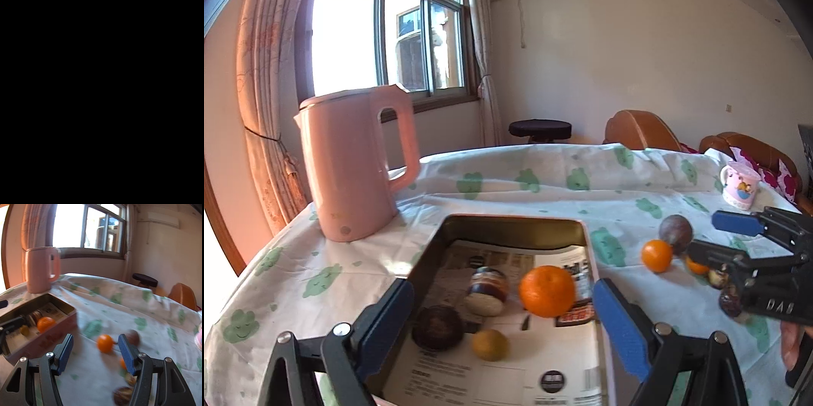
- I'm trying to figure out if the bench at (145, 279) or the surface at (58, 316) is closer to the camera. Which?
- The surface at (58, 316).
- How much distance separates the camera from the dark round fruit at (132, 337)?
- 0.172 m.
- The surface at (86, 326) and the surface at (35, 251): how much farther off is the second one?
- 0.042 m.
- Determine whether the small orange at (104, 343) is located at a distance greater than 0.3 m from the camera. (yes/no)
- No.
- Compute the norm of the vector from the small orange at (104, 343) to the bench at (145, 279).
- 1.905 m.
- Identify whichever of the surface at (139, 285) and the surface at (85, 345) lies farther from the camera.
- The surface at (139, 285).
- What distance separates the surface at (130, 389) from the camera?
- 0.101 m.
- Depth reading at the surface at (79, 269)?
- 1.352 m.
